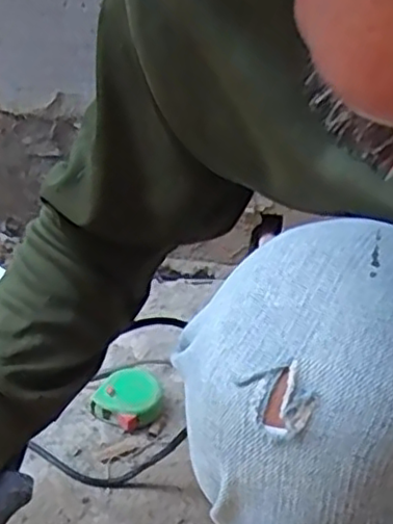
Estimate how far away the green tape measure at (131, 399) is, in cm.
72.9
